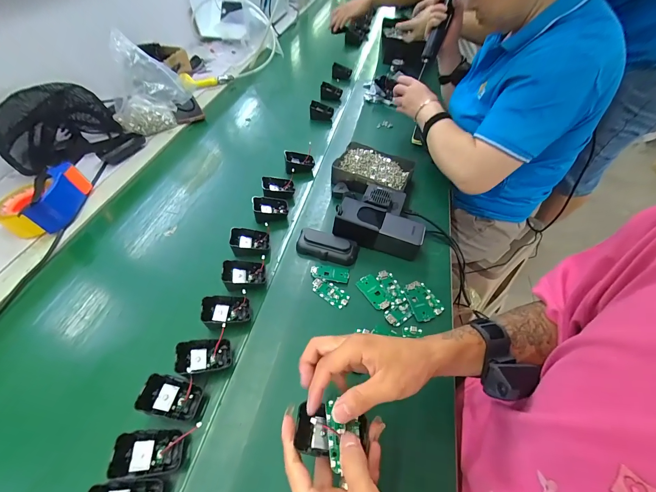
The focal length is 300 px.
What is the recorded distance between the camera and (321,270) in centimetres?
51.4

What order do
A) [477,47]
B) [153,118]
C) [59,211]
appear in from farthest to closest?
1. [477,47]
2. [153,118]
3. [59,211]

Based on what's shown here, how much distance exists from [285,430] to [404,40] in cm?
125.3

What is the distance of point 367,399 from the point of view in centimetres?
27.8

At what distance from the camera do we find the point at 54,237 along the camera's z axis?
0.566 meters

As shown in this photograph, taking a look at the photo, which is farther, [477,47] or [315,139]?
[477,47]

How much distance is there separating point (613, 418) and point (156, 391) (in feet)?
1.457

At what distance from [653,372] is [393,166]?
1.778 feet

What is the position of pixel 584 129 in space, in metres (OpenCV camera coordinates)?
(0.484, -0.220, 0.567)

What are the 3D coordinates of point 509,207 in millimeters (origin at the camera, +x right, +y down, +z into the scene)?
(438, -92, 724)

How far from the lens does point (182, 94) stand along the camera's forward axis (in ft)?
2.518

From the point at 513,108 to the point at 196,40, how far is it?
1264mm

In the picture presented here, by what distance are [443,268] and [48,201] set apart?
2.414 feet

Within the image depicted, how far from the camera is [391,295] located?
0.493m

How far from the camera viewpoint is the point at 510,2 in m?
0.558

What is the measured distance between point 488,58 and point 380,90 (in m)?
0.365

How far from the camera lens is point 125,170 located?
26.87 inches

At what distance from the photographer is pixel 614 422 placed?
204 millimetres

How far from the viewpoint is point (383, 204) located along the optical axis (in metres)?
0.553

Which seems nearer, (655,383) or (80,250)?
(655,383)

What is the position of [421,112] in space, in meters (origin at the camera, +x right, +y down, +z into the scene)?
(0.212, -0.302, 0.680)

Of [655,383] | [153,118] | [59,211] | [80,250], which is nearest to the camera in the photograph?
[655,383]

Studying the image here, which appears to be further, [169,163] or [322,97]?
[322,97]
